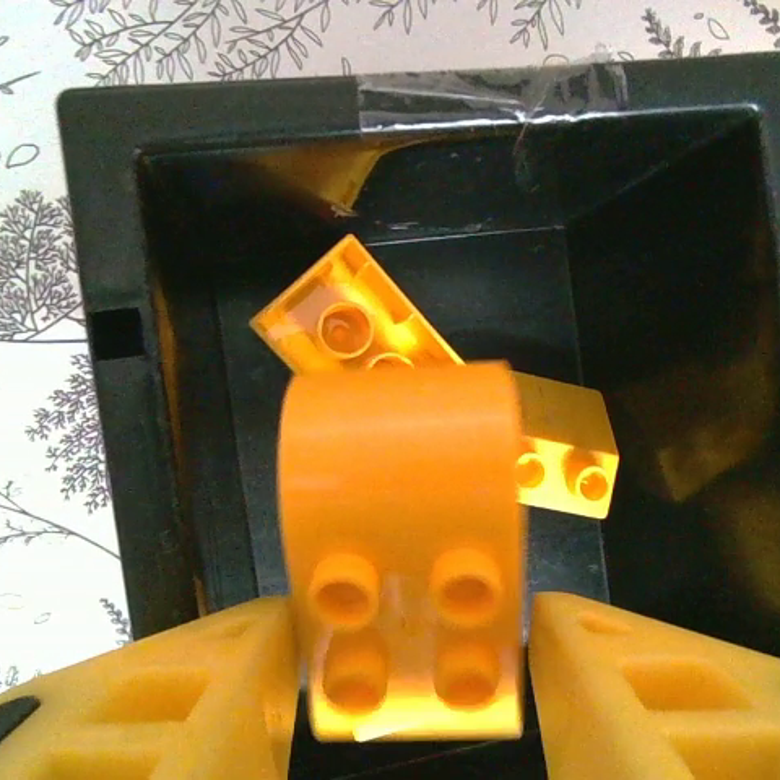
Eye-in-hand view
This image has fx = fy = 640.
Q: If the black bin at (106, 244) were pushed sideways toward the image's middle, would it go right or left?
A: right
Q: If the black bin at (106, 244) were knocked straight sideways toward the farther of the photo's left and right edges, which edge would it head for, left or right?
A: right
